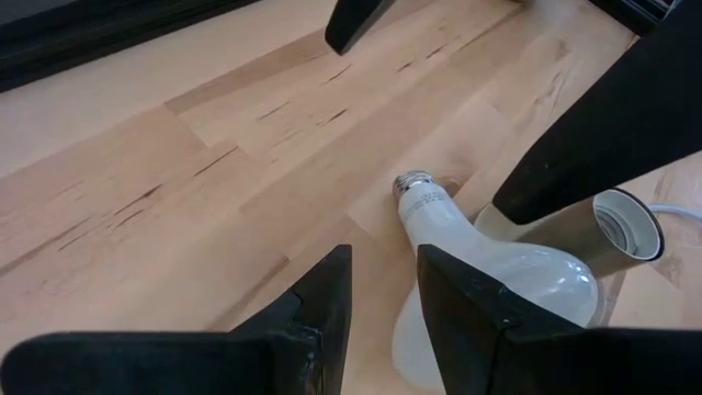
Work out how far the lightbulb located at (552, 282) is from the camera's viewpoint.
158 mm
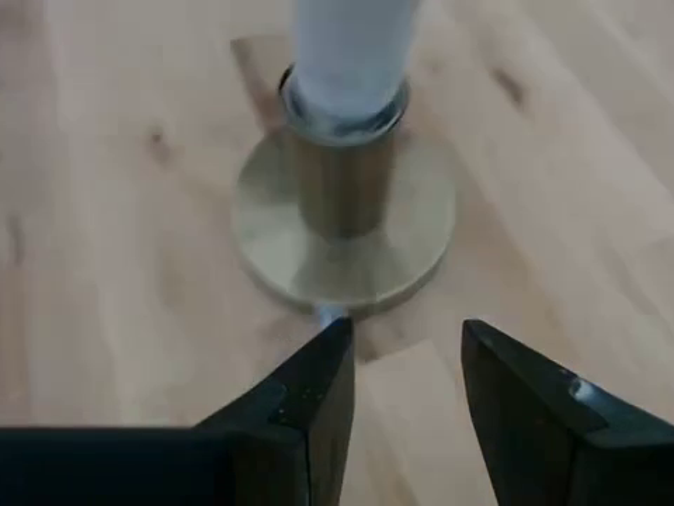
Work out how far the spot at pixel (98, 40) is from the camera's viewpoint.
243 mm
